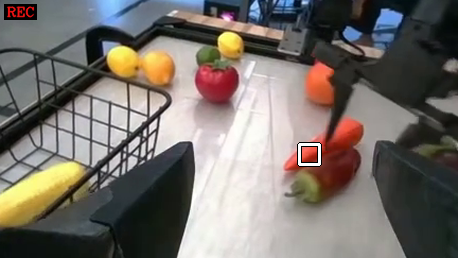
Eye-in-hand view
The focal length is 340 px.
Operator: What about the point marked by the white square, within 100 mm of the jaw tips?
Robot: no
